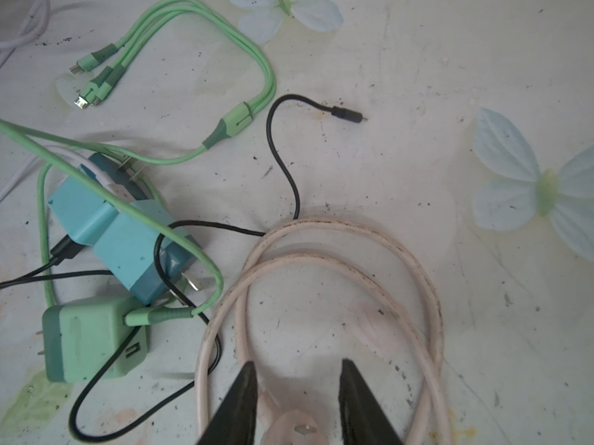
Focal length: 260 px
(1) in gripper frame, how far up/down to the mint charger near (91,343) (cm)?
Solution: Move the gripper 3.1 centimetres down.
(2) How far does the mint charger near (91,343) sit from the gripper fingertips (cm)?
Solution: It measures 12.4 centimetres.
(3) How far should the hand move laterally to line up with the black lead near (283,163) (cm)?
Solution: Probably 0.8 centimetres to the left.
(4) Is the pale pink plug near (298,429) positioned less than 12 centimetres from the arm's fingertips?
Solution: Yes.
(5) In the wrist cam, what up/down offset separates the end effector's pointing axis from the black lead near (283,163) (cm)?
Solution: 4.1 centimetres up in the tool frame.
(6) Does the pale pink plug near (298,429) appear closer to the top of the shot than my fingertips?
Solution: No.
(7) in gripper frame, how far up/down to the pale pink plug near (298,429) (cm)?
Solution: It's 6.3 centimetres down.
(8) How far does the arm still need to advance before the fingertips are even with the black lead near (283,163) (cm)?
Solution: Looks like 12.5 centimetres.
